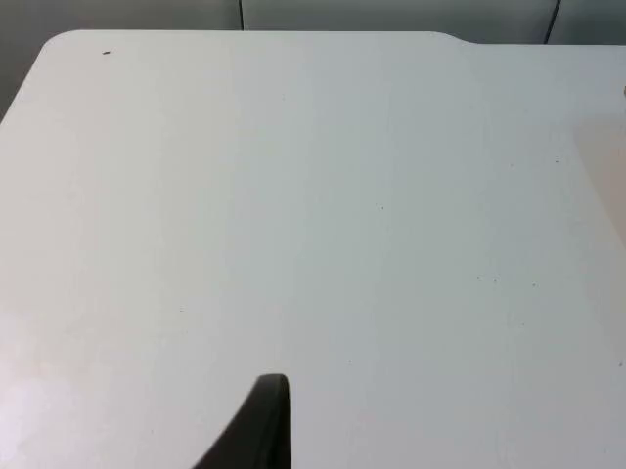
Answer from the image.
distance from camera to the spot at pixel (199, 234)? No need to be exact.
53 cm
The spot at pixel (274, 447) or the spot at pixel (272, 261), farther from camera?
the spot at pixel (272, 261)
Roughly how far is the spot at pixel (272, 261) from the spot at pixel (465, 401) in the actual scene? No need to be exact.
19 cm
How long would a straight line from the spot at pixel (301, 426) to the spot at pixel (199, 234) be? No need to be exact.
20 cm
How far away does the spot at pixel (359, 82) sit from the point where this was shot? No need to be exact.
69 cm
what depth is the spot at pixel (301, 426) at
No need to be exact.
42 cm
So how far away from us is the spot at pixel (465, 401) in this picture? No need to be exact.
43 cm
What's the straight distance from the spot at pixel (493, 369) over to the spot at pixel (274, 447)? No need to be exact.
39 cm
